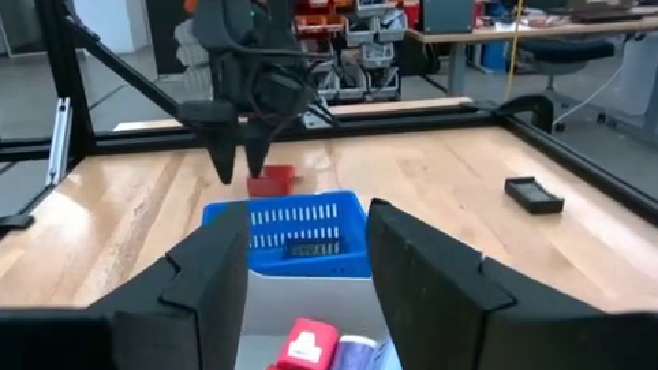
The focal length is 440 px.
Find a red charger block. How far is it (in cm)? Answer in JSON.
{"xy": [311, 343], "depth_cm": 29.5}
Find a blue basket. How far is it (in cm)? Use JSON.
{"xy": [306, 224], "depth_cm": 44.3}
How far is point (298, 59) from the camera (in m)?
0.490
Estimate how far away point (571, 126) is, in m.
2.823
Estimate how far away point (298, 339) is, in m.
0.300
